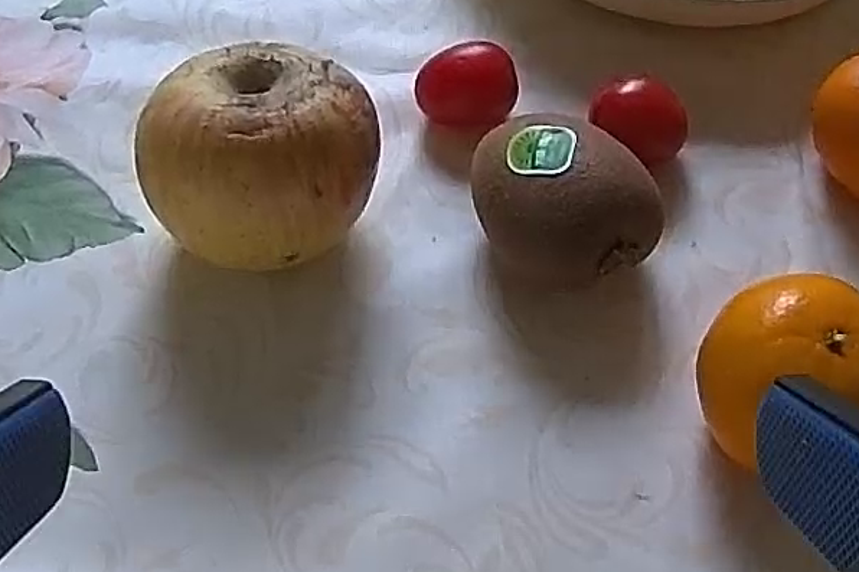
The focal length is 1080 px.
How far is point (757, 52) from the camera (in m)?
0.393
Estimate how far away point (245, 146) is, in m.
0.286
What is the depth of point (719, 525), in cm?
27.1
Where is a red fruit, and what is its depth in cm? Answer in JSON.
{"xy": [463, 91], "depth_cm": 35.6}
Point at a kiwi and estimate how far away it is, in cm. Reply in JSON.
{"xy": [567, 208], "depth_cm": 30.0}
